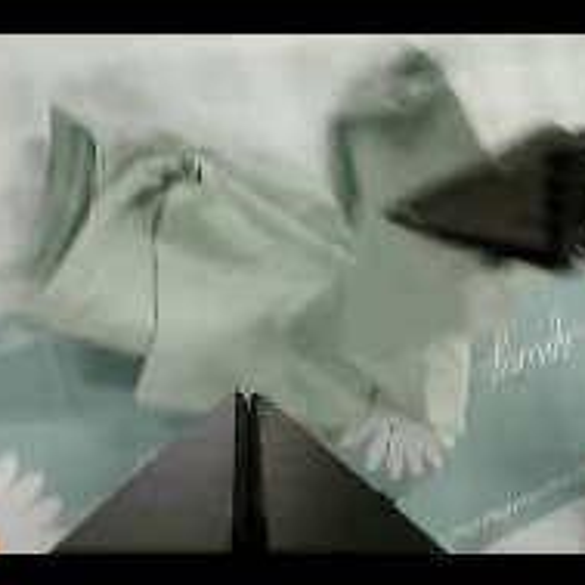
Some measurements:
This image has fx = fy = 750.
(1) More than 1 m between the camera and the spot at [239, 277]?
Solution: nope
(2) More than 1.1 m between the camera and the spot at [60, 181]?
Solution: nope
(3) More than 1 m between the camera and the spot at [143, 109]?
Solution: nope
